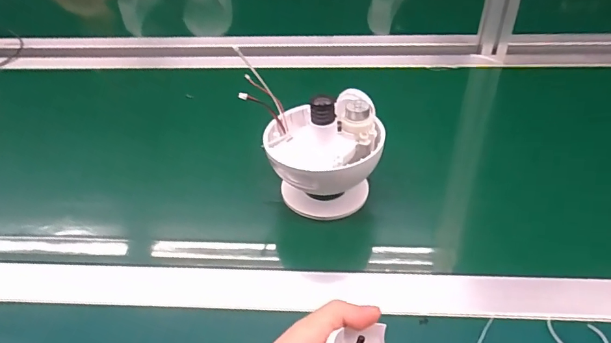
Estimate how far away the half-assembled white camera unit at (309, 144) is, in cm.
45.6
